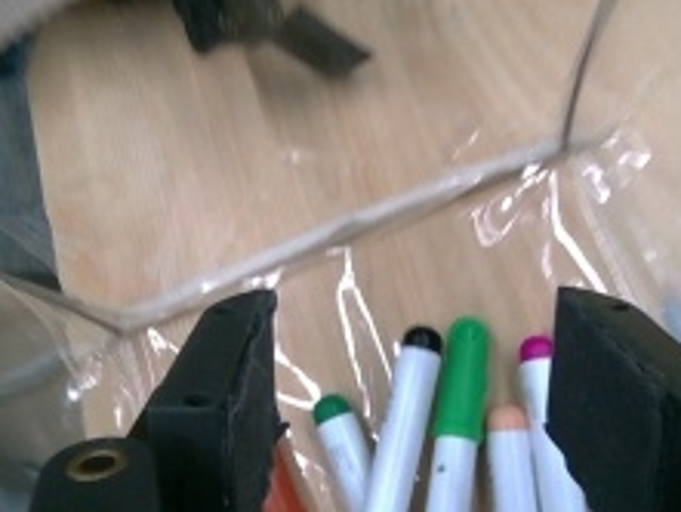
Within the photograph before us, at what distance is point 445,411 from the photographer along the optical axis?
0.228 m

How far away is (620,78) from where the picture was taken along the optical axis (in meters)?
0.280

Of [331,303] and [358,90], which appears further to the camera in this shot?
[358,90]

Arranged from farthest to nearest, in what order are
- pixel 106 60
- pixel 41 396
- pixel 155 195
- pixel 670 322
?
pixel 106 60 → pixel 155 195 → pixel 41 396 → pixel 670 322

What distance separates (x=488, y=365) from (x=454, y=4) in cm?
16.6

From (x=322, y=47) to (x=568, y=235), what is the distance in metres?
0.126

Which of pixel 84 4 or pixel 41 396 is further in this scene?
pixel 84 4

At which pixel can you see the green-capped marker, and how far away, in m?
(460, 374), 0.232 m

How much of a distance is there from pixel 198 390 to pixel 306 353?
0.615 ft

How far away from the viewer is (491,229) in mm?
265

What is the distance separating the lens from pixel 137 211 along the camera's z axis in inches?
11.61

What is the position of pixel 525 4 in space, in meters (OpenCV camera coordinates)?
(0.082, -0.111, 0.301)

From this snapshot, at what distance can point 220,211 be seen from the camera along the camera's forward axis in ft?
0.945

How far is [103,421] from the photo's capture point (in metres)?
0.264

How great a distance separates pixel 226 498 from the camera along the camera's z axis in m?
0.071

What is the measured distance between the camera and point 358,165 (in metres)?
0.286

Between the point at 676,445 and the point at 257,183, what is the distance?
0.237 m

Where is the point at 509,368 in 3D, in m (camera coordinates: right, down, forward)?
(0.063, 0.042, 0.245)
